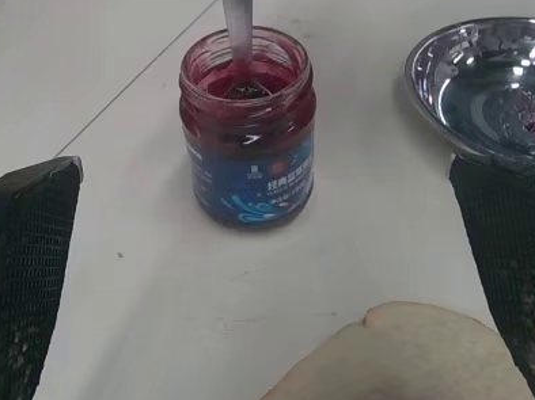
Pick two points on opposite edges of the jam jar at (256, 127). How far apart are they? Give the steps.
Real size ≈ 5.2 cm
Opposite edges: (183, 127), (312, 127)
Apparent size = 312 − 183 = 129 px
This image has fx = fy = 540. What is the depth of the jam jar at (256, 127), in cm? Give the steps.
Distance from the camera = focal length × real size ÷ apparent size = 540 × 5.2 ÷ 129 = 21.8 cm
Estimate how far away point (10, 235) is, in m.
0.07
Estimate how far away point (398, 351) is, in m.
0.18
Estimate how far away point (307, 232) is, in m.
0.24
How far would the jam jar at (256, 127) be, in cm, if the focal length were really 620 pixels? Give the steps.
Distance from the camera = focal length × real size ÷ apparent size = 620 × 5.2 ÷ 129 = 25.0 cm
